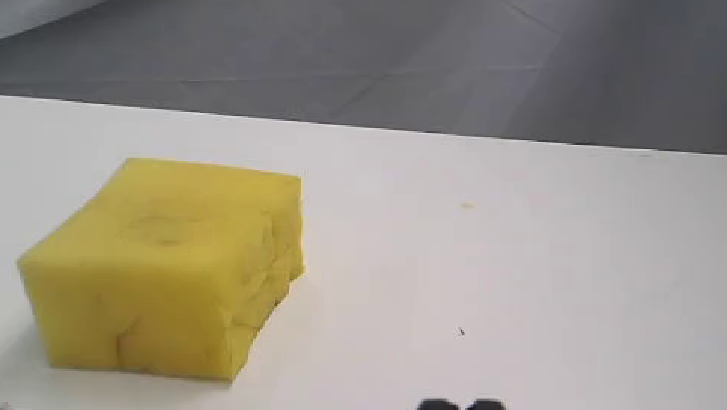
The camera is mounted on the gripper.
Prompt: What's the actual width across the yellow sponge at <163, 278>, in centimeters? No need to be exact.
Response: 15

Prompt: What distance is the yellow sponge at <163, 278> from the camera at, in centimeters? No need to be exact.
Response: 36

